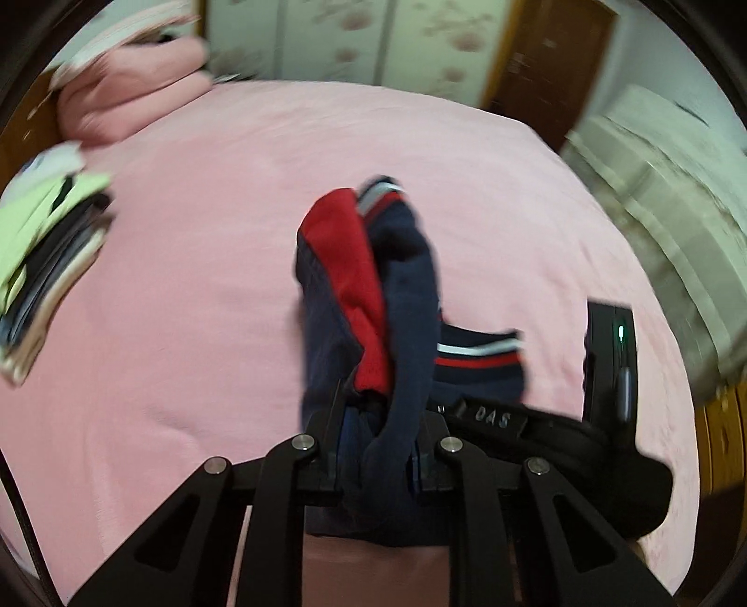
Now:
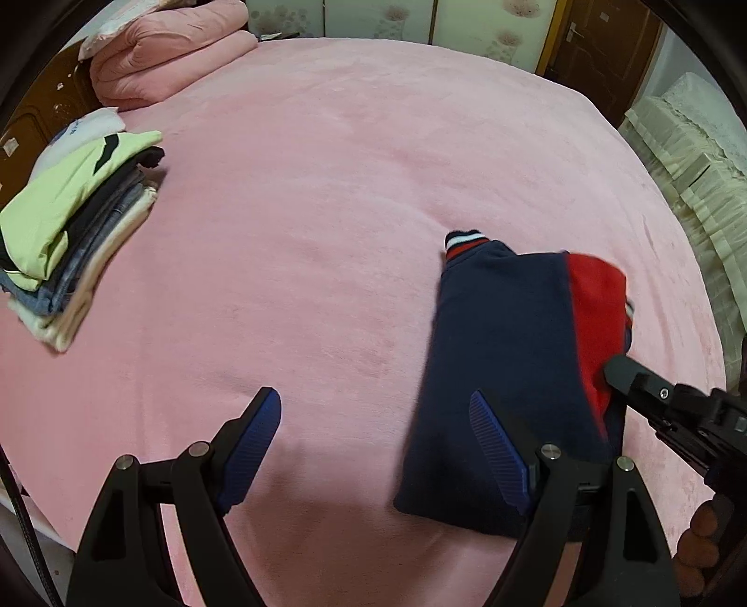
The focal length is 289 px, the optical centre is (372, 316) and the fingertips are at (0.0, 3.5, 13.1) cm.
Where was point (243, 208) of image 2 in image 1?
[176, 254]
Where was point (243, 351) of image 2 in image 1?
[170, 387]
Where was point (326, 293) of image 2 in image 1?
[242, 334]
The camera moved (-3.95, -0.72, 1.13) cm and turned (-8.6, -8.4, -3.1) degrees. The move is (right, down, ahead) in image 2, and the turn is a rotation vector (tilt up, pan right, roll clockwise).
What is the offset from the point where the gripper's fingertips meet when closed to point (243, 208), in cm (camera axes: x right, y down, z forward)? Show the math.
Same point in image 1: (176, 254)
Lens distortion: too large to triangulate
Depth by eye: about 27.5 cm
Right of the camera: about -14.0 cm
Down from the camera: about -11.7 cm
From the fingertips = (right, down, depth) - fingertips = (-14.0, -11.7, 27.5) - (0.0, 3.5, 13.1) = (-14.0, -15.2, 14.4) cm
Is that point where the fingertips would close? no
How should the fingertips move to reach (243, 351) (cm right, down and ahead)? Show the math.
Same point in image 1: (170, 387)
Lens distortion: too large to triangulate
Depth by eye: about 20.9 cm
Right of the camera: about -10.1 cm
Down from the camera: about 2.7 cm
From the fingertips = (right, down, depth) - fingertips = (-10.1, 2.7, 20.9) - (0.0, 3.5, 13.1) = (-10.1, -0.8, 7.8) cm
Is that point where the fingertips would close? no
